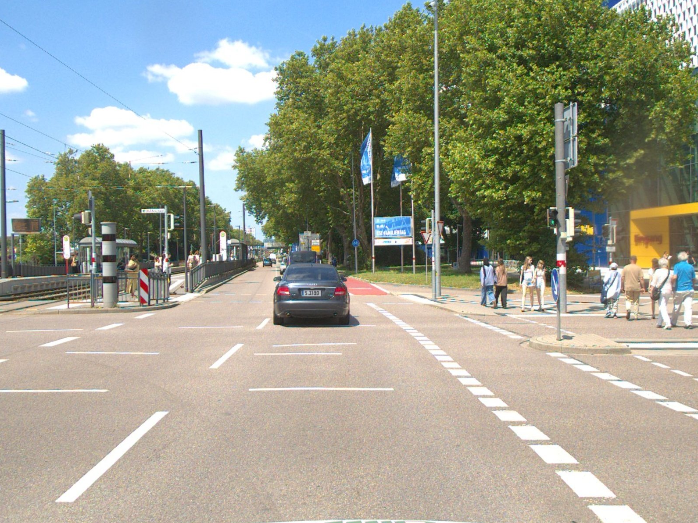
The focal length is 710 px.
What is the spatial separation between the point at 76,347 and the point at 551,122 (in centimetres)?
2902

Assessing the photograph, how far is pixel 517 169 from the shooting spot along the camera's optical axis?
1401 inches

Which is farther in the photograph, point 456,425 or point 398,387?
point 398,387

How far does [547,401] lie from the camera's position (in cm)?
767

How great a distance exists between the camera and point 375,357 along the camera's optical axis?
11150 millimetres

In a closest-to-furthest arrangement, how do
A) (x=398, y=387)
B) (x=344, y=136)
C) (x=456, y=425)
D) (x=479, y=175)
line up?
(x=456, y=425) < (x=398, y=387) < (x=479, y=175) < (x=344, y=136)

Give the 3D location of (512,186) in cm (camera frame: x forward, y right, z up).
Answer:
(3651, 842, 368)

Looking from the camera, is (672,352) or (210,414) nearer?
(210,414)

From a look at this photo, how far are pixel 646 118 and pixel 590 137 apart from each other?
437cm

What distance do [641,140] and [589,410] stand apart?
109 ft

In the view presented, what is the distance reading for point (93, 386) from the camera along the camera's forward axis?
8.50 meters

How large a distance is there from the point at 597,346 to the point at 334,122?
47482mm

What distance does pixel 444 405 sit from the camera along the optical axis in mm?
7438

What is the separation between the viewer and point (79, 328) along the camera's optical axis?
615 inches

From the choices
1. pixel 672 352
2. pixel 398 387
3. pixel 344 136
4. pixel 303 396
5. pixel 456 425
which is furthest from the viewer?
pixel 344 136

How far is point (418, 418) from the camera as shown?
22.2ft

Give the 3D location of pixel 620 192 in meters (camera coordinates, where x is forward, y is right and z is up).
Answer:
(37.77, 14.43, 3.52)

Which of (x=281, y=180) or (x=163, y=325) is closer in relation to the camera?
(x=163, y=325)

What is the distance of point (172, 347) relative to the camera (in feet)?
39.9

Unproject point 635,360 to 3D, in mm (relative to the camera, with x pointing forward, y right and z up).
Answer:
(10956, 4410, -1454)

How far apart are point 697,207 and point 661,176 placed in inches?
720

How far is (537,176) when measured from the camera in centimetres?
3604

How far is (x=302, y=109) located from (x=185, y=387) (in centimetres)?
5731
